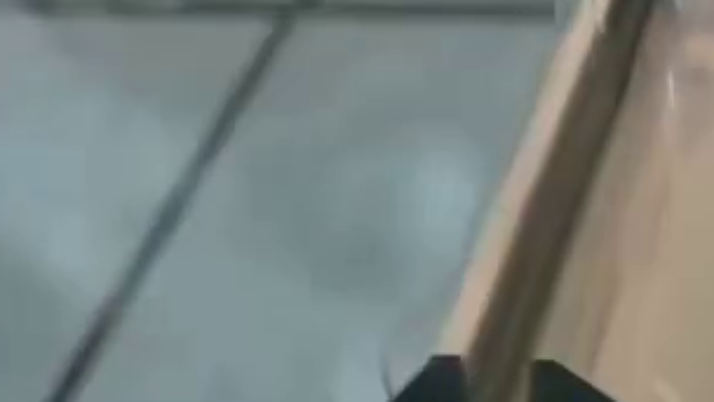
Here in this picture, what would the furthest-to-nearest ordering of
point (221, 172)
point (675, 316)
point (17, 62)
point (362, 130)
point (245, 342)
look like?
point (17, 62) → point (221, 172) → point (362, 130) → point (245, 342) → point (675, 316)

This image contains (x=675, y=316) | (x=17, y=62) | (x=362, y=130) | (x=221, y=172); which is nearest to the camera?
(x=675, y=316)

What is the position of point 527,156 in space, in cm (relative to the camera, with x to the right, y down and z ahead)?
(8.9, -2.3, 39.3)

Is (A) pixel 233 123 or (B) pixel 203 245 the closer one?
(B) pixel 203 245

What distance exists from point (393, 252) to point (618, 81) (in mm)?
1273

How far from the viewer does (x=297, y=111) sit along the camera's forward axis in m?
2.104

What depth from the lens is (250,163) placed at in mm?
2068

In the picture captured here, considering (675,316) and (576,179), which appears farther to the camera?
(576,179)

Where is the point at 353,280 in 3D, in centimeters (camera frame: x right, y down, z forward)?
(-0.5, 17.7, 166.9)

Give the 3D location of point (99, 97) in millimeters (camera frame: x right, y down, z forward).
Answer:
(-822, -326, 2579)

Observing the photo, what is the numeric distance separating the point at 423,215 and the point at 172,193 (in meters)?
0.778

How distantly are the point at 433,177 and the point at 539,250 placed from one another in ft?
4.566

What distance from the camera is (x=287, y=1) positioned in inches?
95.57

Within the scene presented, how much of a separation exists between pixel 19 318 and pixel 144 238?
41.1 cm

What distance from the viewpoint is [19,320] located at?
2.110 meters

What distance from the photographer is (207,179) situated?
210.5cm

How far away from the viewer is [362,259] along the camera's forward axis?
5.553ft

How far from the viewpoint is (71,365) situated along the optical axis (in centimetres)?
191.5

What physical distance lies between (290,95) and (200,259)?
21.01 inches

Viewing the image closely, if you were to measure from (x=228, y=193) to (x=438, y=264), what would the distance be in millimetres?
683

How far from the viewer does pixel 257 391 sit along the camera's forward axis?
63.30 inches

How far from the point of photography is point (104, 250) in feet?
6.958

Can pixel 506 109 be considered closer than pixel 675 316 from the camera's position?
No
